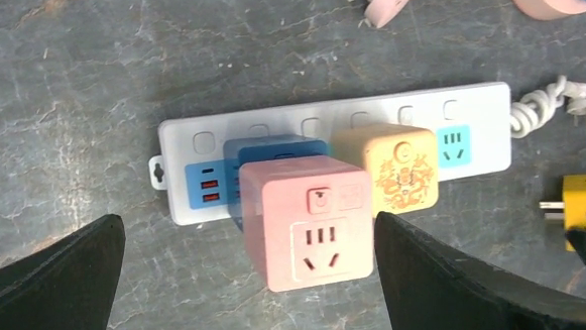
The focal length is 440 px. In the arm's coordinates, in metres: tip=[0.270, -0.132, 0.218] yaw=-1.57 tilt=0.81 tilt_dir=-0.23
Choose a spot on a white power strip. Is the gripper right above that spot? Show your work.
White power strip: pixel (464, 112)
Where the gripper would land: (195, 171)
Offset right in the image ≈ 0.227 m
Offset up in the image ≈ 0.043 m
Image right, in the arm's axes = (cos(yaw), sin(yaw)) = (cos(-1.57), sin(-1.57)) = (0.001, -1.000)
Image up, in the arm's axes = (-sin(yaw), cos(yaw)) = (1.000, 0.001)
Move = offset right * image right + offset up * image up = 0.227 * (0.001, -1.000) + 0.043 * (1.000, 0.001) = (0.043, -0.227) m
New position = tip + move = (0.270, -0.132) + (0.043, -0.227) = (0.313, -0.359) m
Length of the move = sqrt(0.043^2 + (-0.227)^2) = 0.231 m
Lined up (within 0.02 m)? 0.231 >= 0.02, so no
